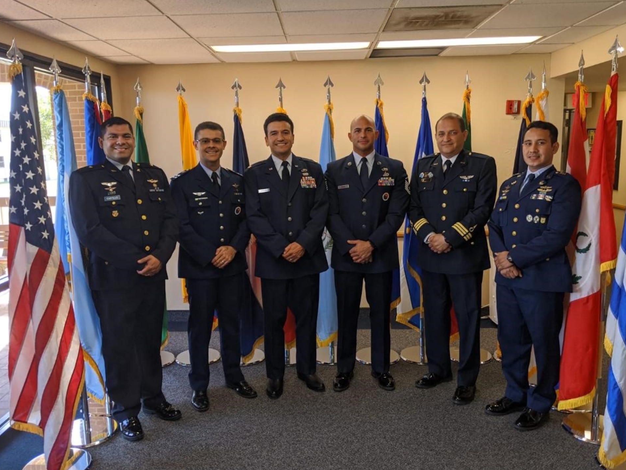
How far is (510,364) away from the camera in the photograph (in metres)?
2.82

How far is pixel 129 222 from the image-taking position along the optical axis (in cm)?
260

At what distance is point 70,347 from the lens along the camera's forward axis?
239 centimetres

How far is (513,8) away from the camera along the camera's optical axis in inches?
123

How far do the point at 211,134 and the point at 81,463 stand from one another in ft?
6.27

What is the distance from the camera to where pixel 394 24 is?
11.3 ft

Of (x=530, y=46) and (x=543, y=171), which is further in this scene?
(x=530, y=46)

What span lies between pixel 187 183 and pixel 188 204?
0.13m

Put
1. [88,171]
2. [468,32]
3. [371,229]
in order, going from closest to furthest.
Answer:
[88,171], [371,229], [468,32]

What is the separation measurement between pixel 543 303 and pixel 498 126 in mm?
2651

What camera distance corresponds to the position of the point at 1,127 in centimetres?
331

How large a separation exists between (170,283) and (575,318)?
3830 mm

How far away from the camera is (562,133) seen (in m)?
5.08

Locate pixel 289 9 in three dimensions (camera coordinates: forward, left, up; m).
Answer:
(3.04, 0.15, 1.43)

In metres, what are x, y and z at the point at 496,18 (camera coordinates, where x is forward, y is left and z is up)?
(3.36, -1.29, 1.52)

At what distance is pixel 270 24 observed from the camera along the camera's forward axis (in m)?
3.37

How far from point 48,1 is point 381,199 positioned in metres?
2.26

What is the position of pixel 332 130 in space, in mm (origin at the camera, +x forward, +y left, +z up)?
(3828, -155, 834)

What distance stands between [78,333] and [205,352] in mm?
787

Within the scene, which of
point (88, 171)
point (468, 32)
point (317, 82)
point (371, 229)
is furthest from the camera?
point (317, 82)

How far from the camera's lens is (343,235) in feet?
9.92

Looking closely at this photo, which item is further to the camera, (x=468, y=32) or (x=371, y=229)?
(x=468, y=32)
